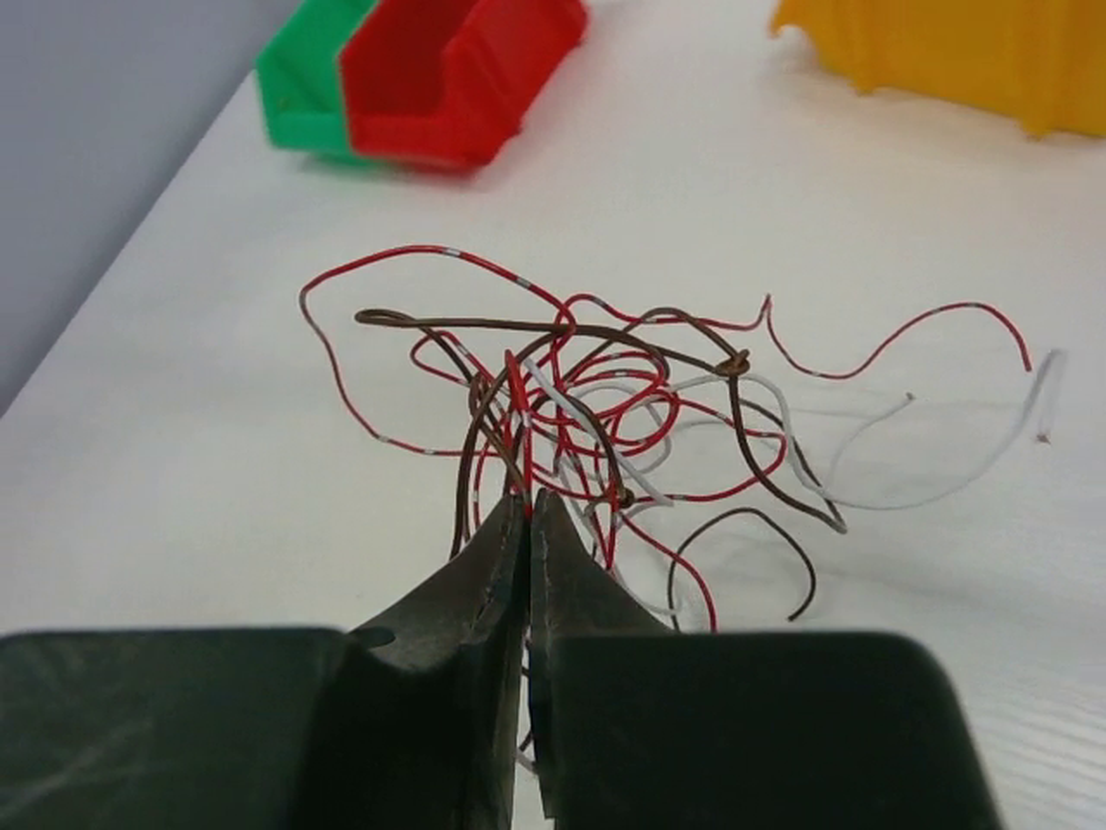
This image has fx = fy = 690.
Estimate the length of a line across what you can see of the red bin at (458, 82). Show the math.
Real span ≈ 14.2 cm
Edge pixels: (341, 84), (543, 84)
Apparent span = 543 - 341 = 202 px
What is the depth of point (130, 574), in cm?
42.3
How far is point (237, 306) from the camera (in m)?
0.52
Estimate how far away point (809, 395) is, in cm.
28.3
